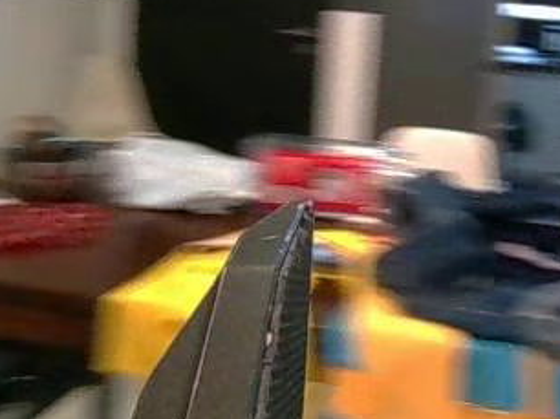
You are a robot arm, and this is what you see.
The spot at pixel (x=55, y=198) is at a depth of 42.3 in.
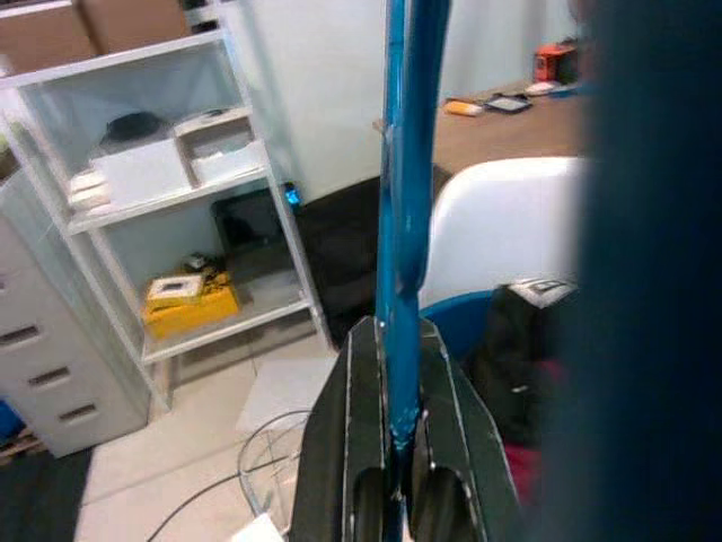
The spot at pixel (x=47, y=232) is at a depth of 43.3 in.
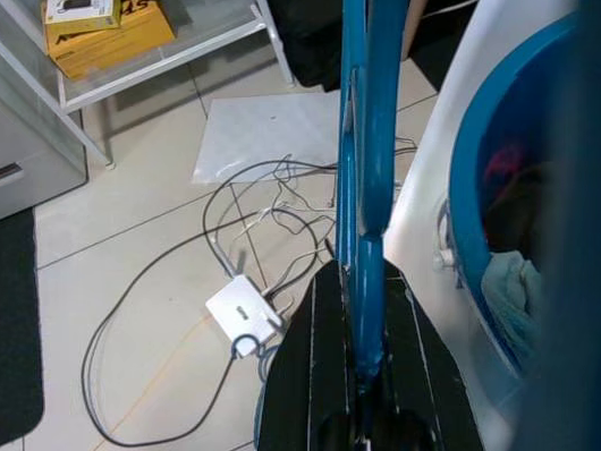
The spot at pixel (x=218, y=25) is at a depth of 40.4 in.
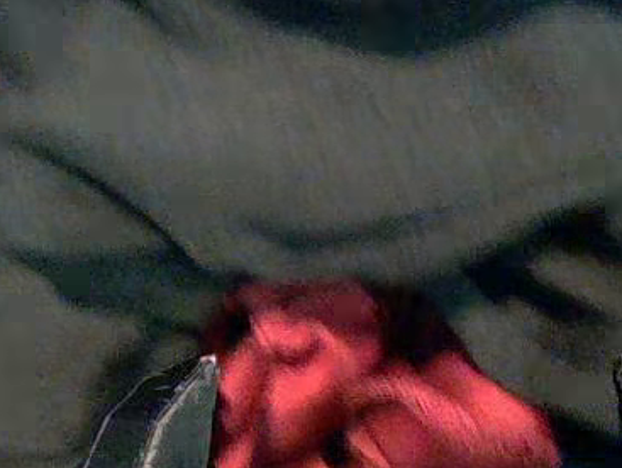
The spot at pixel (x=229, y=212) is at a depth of 4.2 in.
